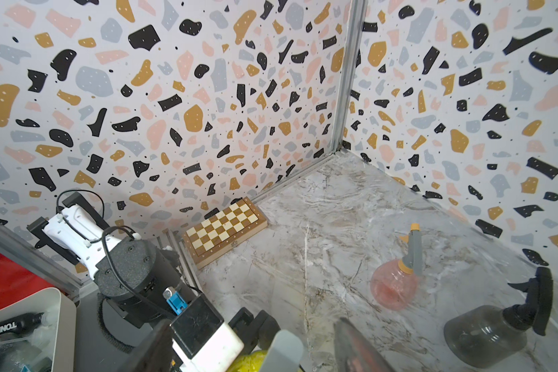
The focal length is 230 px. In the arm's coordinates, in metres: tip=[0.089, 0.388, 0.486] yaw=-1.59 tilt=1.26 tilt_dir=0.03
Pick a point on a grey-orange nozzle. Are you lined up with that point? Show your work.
Grey-orange nozzle: at (412, 249)
Where the gripper would land if it went straight down: (260, 346)
Gap right in the image ≈ 0.258 m
Gap up in the image ≈ 0.216 m
Image right, in the arm's axes = (cos(yaw), sin(yaw)) = (cos(-1.59), sin(-1.59)) = (-0.019, -1.000)
Image up, in the arm's axes = (-sin(yaw), cos(yaw)) = (1.000, -0.019)
Move = gap right * image right + gap up * image up = 0.258 * (-0.019, -1.000) + 0.216 * (1.000, -0.019) = (0.211, -0.262) m
Goal = tip + move = (0.089, 0.388) + (0.211, -0.262) = (0.300, 0.126) m
Distance to move = sqrt(0.211^2 + (-0.262)^2) = 0.336 m
Lined up (within 0.02 m)? 0.336 >= 0.02, so no
